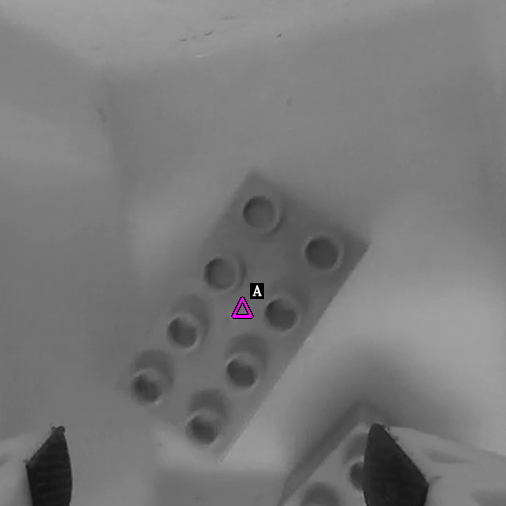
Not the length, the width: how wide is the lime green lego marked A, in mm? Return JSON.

{"result_mm": 31}

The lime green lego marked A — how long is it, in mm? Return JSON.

{"result_mm": 62}

